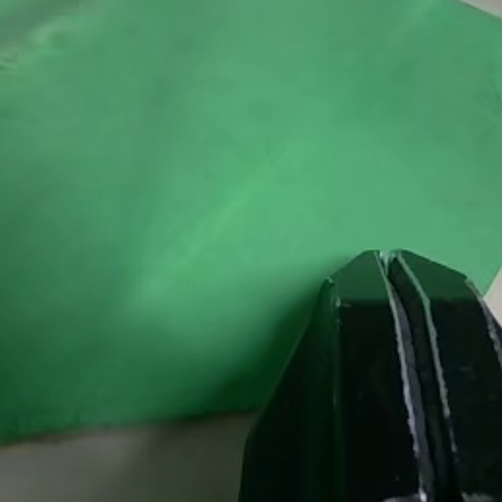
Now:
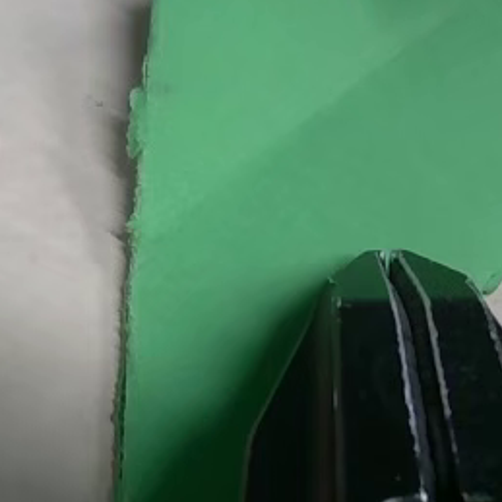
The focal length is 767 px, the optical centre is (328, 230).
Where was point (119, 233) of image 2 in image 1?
moved
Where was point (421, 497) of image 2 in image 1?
on the gripper
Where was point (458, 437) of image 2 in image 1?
on the gripper
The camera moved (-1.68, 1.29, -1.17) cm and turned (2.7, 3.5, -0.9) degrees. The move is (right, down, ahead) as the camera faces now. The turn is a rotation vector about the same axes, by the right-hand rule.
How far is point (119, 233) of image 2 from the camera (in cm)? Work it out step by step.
In image 1: it moved, so can't triangulate
Depth by eye ≈ 9.9 cm
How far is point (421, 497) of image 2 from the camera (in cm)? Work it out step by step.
In image 1: it moves with the camera, so can't triangulate
Depth by eye ≈ 5.8 cm
